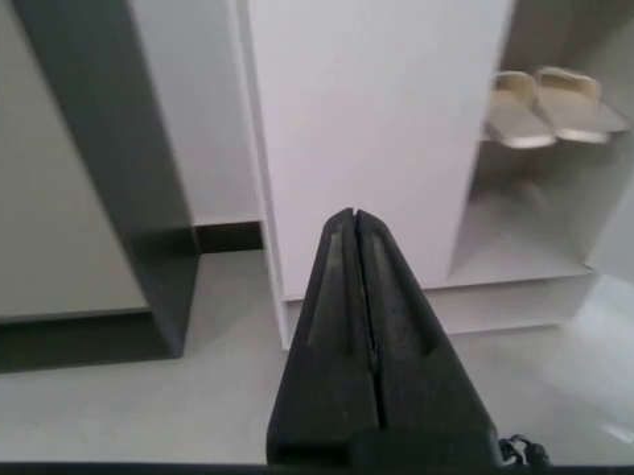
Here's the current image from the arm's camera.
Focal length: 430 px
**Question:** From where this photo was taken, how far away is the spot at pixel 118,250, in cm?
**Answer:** 53.2 cm.

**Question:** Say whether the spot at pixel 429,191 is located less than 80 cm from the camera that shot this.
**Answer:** Yes.

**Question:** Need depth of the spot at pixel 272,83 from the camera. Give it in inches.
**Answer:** 16.3 in.

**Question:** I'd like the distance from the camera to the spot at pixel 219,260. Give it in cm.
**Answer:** 88.1 cm.

